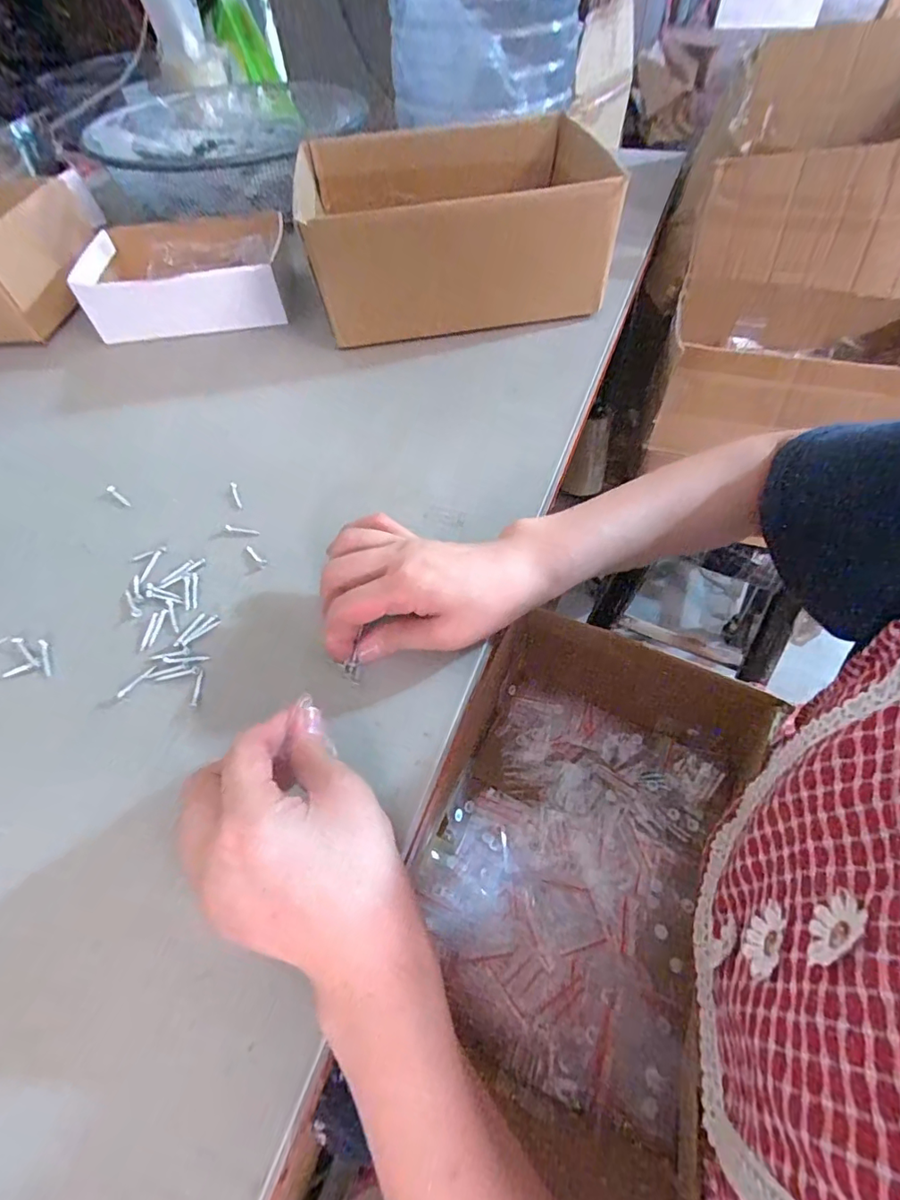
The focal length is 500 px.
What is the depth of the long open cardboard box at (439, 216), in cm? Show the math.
Edge pixels: (294, 222), (628, 183)
Physical span ≈ 40.0 cm
Span in pixels = √((628 − 294)² + (222 − 183)²) = 336 px
Distance = focal length × physical span / span in pixels = 500 × 40.0 / 336 = 59.5 cm
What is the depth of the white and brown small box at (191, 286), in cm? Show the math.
Edge pixels: (67, 285), (273, 264)
Physical span ≈ 25.4 cm
Span in pixels = √((273 − 67)² + (285 − 264)²) = 207 px
Distance = focal length × physical span / span in pixels = 500 × 25.4 / 207 = 61.4 cm
